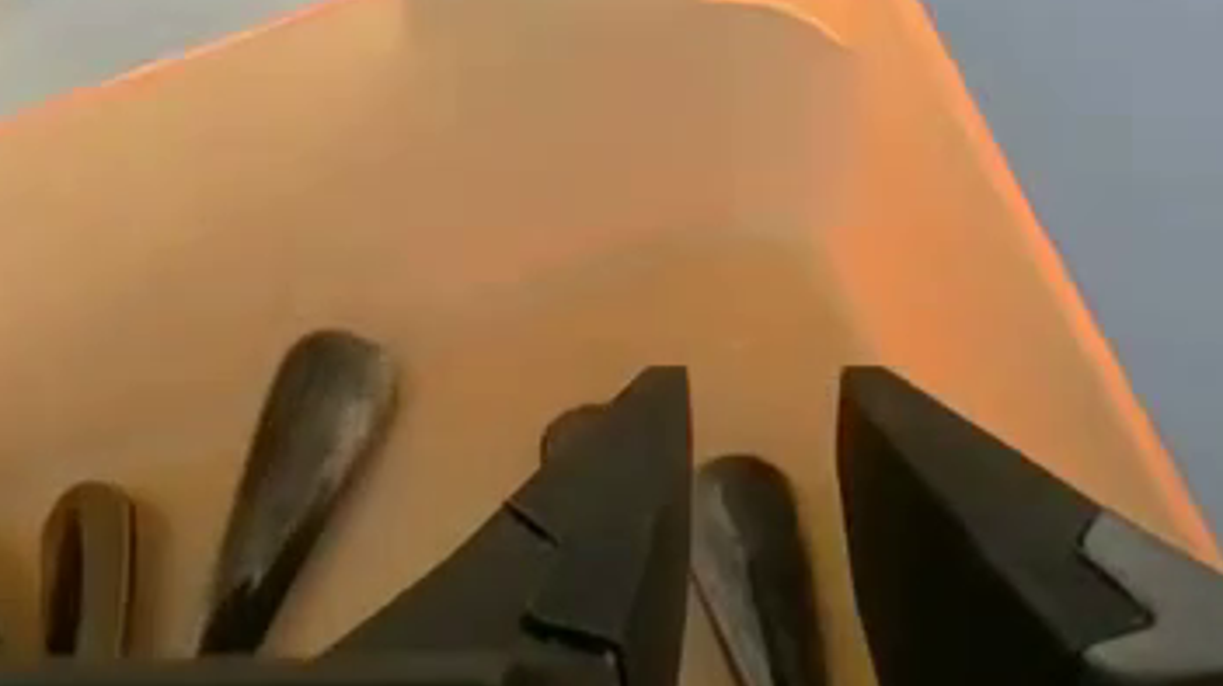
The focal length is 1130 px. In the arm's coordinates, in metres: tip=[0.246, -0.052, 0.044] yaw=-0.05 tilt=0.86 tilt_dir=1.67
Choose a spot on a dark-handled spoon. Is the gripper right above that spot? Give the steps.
Dark-handled spoon: pixel (750, 565)
Going straight down, the gripper lands at: (822, 532)
Gap right in the image ≈ -0.009 m
Gap up in the image ≈ -0.004 m
Image right, in the arm's axes = (cos(yaw), sin(yaw)) = (cos(-0.05), sin(-0.05)) = (0.999, -0.050)
Image up, in the arm's axes = (-sin(yaw), cos(yaw)) = (0.050, 0.999)
Move = gap right * image right + gap up * image up = -0.009 * (0.999, -0.050) + (-0.004) * (0.050, 0.999) = (-0.009, -0.004) m
Target = tip + move = (0.246, -0.052) + (-0.009, -0.004) = (0.237, -0.056) m
Length of the move = sqrt((-0.009)^2 + (-0.004)^2) = 0.010 m
Lined up (within 0.02 m)? 0.010 < 0.02, so yes
